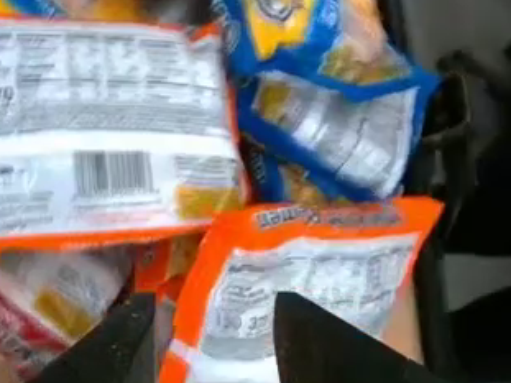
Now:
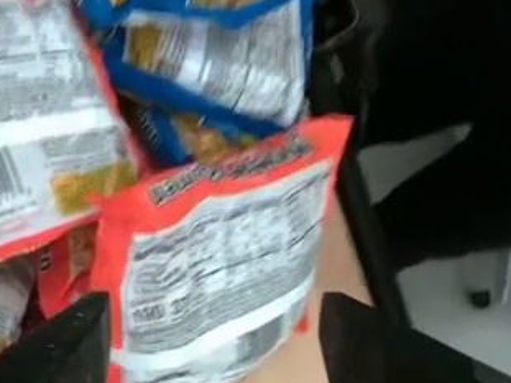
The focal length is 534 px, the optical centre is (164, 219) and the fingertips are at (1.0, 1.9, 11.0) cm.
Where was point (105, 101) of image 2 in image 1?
[232, 136]
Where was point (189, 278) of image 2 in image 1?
[270, 302]
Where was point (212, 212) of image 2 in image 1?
[303, 251]
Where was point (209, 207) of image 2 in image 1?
[301, 246]
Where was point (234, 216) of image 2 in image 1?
[320, 259]
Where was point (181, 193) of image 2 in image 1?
[281, 225]
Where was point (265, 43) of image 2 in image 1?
[378, 120]
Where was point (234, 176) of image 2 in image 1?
[328, 225]
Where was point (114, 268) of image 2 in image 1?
[209, 274]
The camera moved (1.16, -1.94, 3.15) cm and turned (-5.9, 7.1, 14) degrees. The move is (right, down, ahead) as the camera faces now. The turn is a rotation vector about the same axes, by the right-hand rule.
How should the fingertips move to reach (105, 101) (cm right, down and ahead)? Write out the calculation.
Same point in image 1: (232, 136)
Lens distortion: small
Corrected for the turn = (232, 136) rotated by (5.9, -7.1, -14) degrees = (138, 73)
Disparity in x = 138 - 105 = 33 px
Pixels from centre = 138 - 164 = -26 px
Depth = (focal length * move right - pixels from centre * move ahead) / disparity = (534 * 1.16 - (-26) * 3.15) / 33 = (619.44 - (-81.9)) / 33 = 701.34 / 33 = 21.3 cm
Right of the camera = (x - centre x) * depth / focal length = (105 - 164) * 21.3 / 534 = -2.4 cm
Down from the camera = (y - centre y) * depth / focal length = (101 - 219) * 21.3 / 534 = -4.7 cm
Offset = (right, down, depth) - fingertips = (-2.4, -4.7, 21.3) - (1.0, 1.9, 11.0) = (-3.4, -6.6, 10.3) cm
Between the fingers? no
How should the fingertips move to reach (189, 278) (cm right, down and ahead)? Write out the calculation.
Same point in image 1: (270, 302)
Lens distortion: small
Corrected for the turn = (270, 302) rotated by (5.9, -7.1, -14) degrees = (212, 227)
Disparity in y = 227 - 278 = -51 px
Pixels from centre = 227 - 219 = 8 px
Depth = (focal length * move down - pixels from centre * move ahead) / disparity = (534 * (-1.94) - 8 * 3.15) / (-51) = (-1035.96 - 25.2) / (-51) = -1061.16 / (-51) = 20.8 cm
Right of the camera = (x - centre x) * depth / focal length = (189 - 164) * 20.8 / 534 = 1.0 cm
Down from the camera = (y - centre y) * depth / focal length = (278 - 219) * 20.8 / 534 = 2.3 cm
Offset = (right, down, depth) - fingertips = (1.0, 2.3, 20.8) - (1.0, 1.9, 11.0) = (0.0, 0.4, 9.8) cm
Between the fingers? no
